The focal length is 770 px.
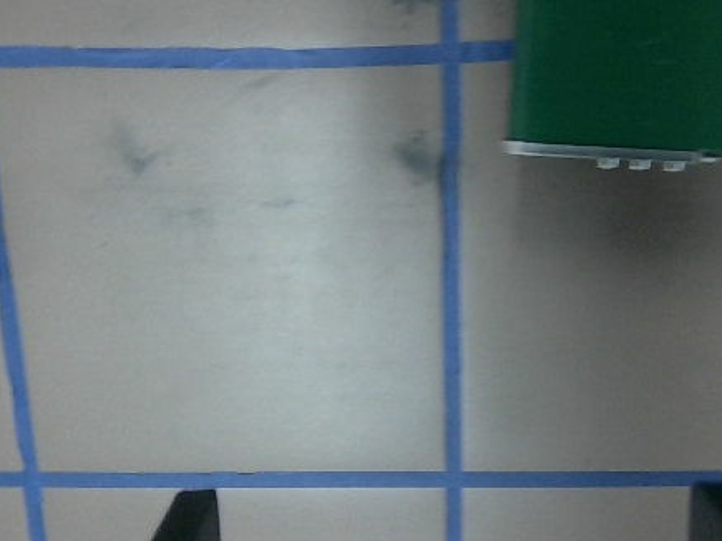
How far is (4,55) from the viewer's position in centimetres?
39.3

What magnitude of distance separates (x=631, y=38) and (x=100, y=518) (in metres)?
0.386

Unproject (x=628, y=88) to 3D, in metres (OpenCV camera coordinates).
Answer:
(0.112, -0.076, 0.313)

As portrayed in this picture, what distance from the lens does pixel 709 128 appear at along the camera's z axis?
31.5 centimetres

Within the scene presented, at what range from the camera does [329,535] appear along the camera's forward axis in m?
0.457

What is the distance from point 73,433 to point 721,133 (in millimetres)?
372

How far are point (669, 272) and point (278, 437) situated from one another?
234mm

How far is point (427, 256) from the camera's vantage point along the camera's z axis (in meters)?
0.409

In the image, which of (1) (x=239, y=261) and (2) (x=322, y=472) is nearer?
(1) (x=239, y=261)

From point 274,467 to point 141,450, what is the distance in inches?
2.98

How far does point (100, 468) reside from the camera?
1.484 ft

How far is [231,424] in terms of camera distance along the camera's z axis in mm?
441

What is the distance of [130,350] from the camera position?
0.432m

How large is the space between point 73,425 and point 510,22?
32.5 centimetres

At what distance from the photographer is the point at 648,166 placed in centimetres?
39.1

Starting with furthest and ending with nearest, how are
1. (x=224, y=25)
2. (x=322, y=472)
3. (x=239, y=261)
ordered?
(x=322, y=472), (x=239, y=261), (x=224, y=25)

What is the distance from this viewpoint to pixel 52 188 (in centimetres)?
41.0

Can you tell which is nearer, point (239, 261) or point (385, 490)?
point (239, 261)

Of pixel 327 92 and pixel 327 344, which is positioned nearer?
pixel 327 92

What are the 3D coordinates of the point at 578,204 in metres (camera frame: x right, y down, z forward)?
(0.114, -0.034, 0.398)

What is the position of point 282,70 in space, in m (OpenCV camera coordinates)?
(-0.040, -0.102, 0.387)

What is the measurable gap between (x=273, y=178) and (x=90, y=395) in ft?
0.533

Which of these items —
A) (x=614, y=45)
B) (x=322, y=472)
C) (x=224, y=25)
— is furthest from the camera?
(x=322, y=472)
